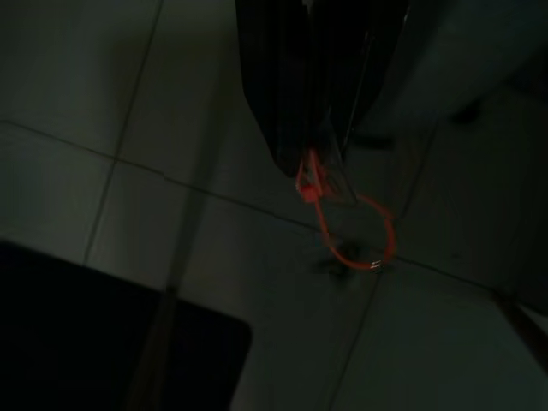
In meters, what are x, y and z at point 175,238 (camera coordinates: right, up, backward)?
(-0.208, -0.078, -0.730)

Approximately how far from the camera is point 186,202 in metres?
0.729

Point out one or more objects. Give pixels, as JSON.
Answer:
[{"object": "keys", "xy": [330, 184]}]

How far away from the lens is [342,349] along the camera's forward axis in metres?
0.754

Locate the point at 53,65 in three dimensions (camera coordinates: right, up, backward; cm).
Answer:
(-50.4, 31.0, -78.9)

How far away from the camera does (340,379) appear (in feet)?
2.429

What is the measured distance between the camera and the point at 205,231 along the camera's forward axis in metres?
0.733

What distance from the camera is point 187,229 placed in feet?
2.399

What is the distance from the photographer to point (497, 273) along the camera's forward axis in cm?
77.5

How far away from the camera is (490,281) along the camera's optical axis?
77.5cm

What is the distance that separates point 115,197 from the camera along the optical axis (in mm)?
738
